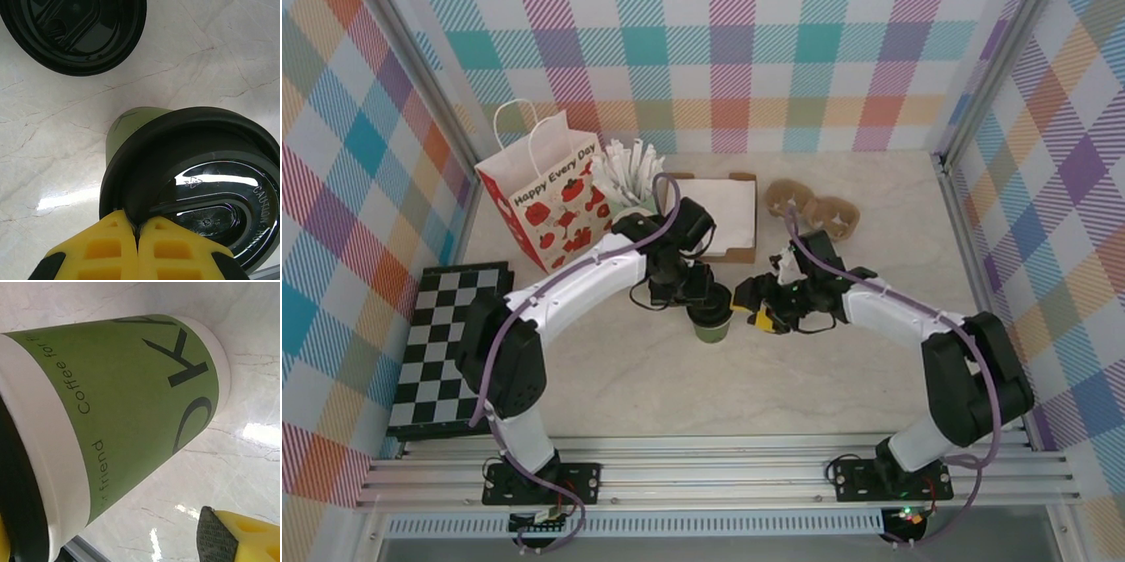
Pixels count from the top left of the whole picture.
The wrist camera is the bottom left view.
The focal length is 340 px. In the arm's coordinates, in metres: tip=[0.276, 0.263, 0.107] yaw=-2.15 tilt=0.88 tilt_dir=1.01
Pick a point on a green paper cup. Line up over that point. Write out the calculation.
Green paper cup: at (120, 400)
Spot straight below the gripper: (277, 413)
Error right in the picture ≈ -0.019 m
Error up in the picture ≈ 0.024 m
Picture right, in the arm's axes = (cos(yaw), sin(yaw)) = (cos(-2.15), sin(-2.15)) = (-0.547, -0.837)
Picture up, in the arm's axes = (-sin(yaw), cos(yaw)) = (0.837, -0.547)
Move = error right * picture right + error up * picture up = -0.019 * (-0.547, -0.837) + 0.024 * (0.837, -0.547) = (0.030, 0.003) m
Target = tip + move = (0.276, 0.263) + (0.030, 0.003) = (0.306, 0.266) m
Distance to move = sqrt(0.030^2 + 0.003^2) = 0.030 m
Lined up already (within 0.02 m)? 0.030 >= 0.02, so no
